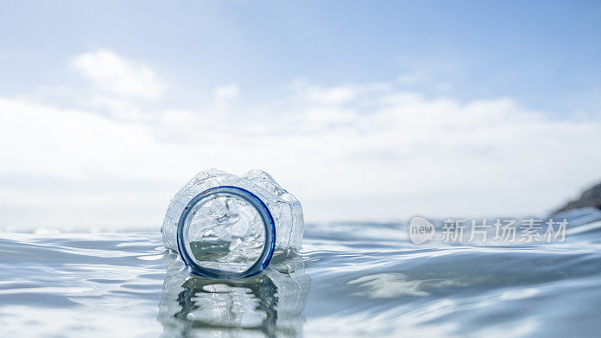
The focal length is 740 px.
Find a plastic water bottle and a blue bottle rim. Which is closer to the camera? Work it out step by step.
Plastic water bottle: at (233, 223), depth ≈ 36.3 cm
Blue bottle rim: at (265, 223), depth ≈ 29.7 cm
Depths: 29.7 < 36.3
Closer to the camera: blue bottle rim
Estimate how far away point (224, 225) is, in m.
0.36
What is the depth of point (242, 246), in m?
0.37
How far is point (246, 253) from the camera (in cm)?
36.4
